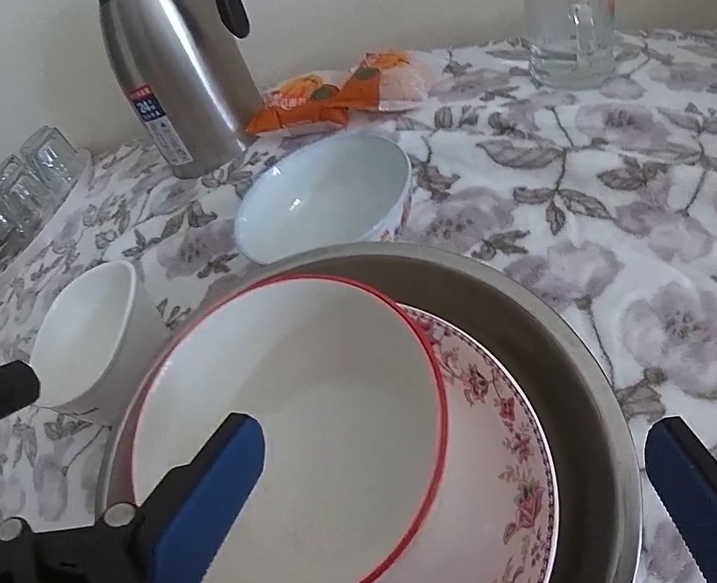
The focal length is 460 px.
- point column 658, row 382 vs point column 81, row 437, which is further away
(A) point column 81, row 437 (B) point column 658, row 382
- A
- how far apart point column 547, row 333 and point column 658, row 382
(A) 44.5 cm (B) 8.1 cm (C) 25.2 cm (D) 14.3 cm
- B
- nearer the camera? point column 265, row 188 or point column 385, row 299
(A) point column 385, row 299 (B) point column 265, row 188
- A
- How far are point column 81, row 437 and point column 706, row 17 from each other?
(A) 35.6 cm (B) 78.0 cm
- B
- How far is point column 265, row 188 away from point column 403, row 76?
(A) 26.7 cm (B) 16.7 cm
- B
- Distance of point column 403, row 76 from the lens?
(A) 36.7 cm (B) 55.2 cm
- A
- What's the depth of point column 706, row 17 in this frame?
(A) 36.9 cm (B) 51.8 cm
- A
